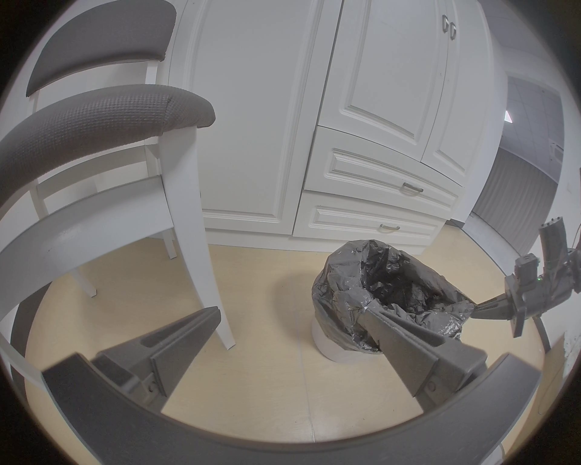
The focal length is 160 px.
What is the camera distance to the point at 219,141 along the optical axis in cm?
35.6

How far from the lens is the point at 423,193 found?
490mm

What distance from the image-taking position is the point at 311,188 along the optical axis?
45.7 cm

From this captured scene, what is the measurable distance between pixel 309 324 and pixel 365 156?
0.506 meters

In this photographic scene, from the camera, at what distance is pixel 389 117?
0.342 metres

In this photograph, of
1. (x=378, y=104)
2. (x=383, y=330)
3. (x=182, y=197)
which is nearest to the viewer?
(x=383, y=330)

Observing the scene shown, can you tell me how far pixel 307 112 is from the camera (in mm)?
335

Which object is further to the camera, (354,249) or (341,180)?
(341,180)

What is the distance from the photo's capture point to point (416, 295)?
24.9 centimetres

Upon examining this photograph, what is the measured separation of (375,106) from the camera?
32.4cm

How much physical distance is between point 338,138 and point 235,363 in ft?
2.010

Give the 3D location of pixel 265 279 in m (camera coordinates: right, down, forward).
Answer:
(-0.082, 0.149, 0.498)

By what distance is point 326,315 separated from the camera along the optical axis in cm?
21.3

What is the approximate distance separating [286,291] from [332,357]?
0.231 m

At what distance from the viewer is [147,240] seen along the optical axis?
509 millimetres

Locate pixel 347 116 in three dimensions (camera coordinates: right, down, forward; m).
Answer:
(0.151, -0.311, 0.343)

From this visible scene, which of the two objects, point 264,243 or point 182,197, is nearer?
point 182,197

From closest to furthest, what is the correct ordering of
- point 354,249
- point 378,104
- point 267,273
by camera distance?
point 354,249 → point 378,104 → point 267,273

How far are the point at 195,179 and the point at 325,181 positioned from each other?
15.89 inches

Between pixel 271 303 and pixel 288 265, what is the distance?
0.167 meters

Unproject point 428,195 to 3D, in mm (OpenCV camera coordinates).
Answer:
(556, -153, 495)

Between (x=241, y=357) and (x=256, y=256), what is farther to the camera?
(x=256, y=256)

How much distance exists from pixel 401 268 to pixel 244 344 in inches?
15.95
